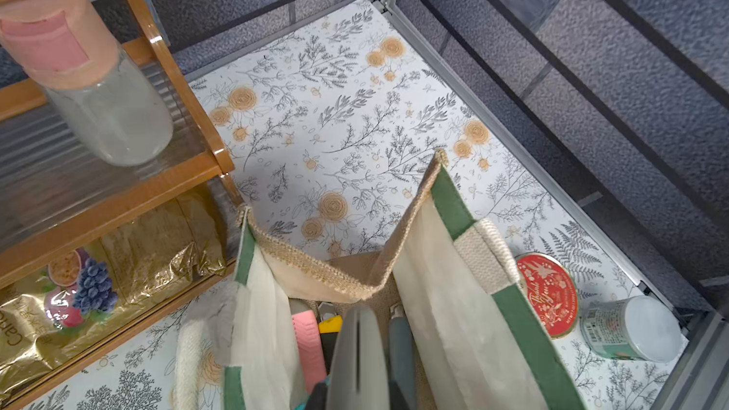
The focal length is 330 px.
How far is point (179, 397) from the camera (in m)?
0.229
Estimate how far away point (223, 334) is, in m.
0.158
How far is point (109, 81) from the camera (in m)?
0.200
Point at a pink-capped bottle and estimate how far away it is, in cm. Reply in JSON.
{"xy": [51, 29], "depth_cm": 16.4}
